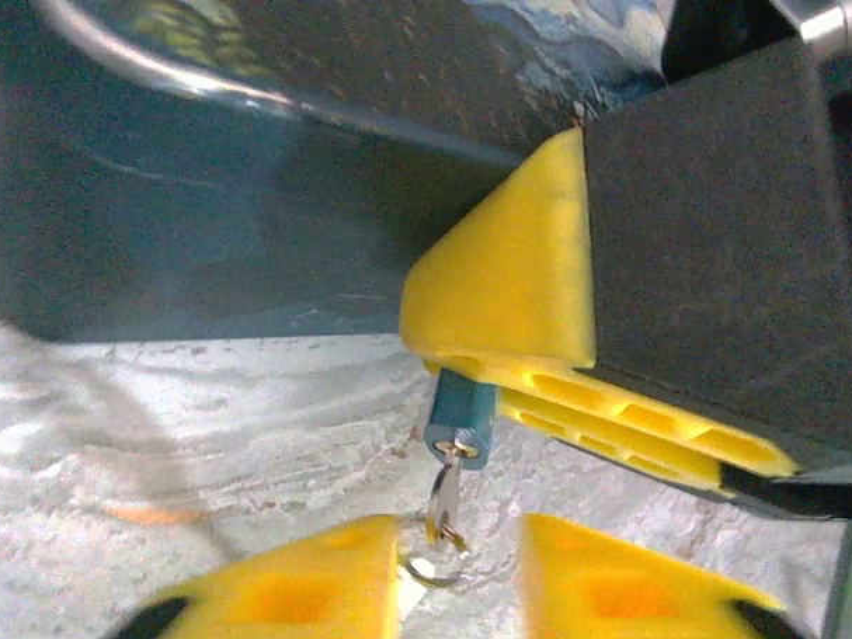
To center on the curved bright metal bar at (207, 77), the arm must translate left.
